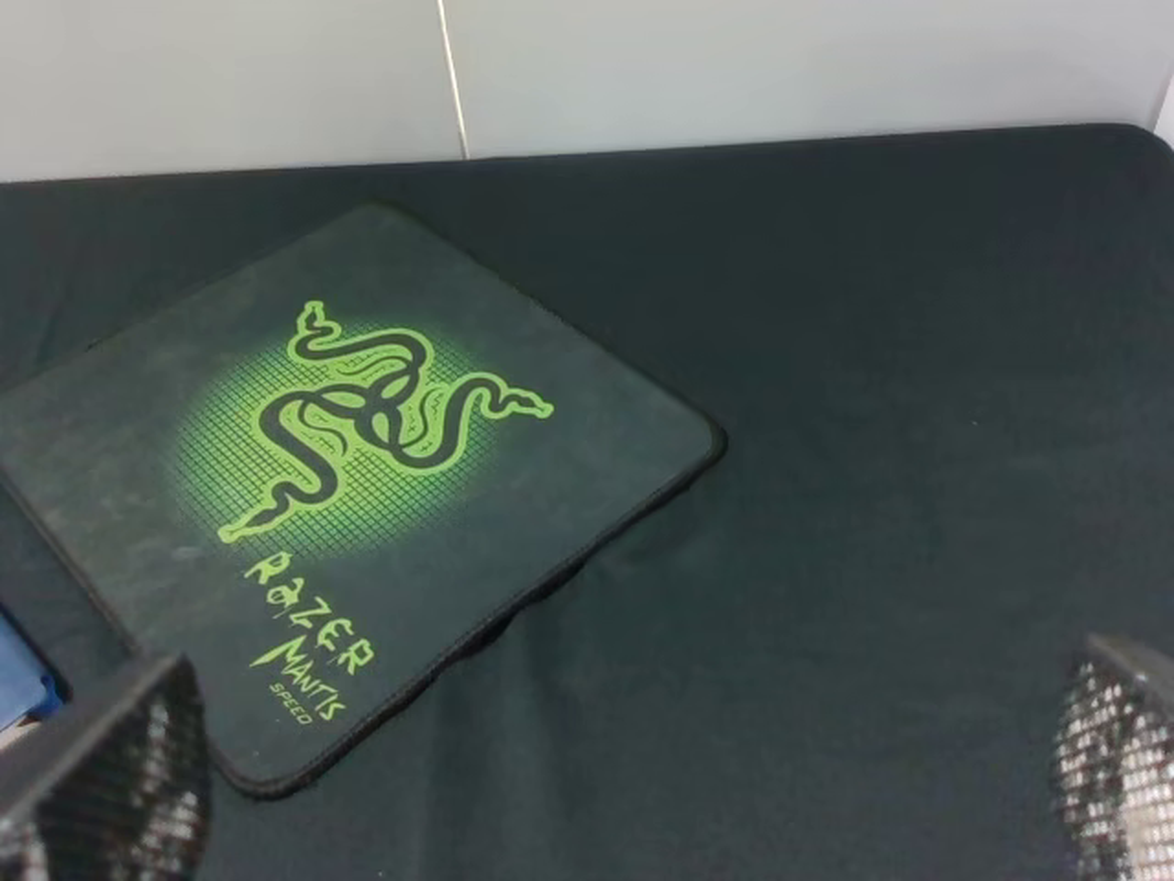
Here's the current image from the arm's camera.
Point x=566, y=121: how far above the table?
0.7 inches
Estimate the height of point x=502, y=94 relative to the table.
1.5 inches
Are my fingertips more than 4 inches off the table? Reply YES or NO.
YES
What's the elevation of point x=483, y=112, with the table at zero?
1.1 inches
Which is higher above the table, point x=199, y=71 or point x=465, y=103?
point x=199, y=71
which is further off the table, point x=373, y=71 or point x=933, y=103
point x=373, y=71
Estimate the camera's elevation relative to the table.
14.3 inches
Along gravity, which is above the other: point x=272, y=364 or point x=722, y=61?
point x=722, y=61
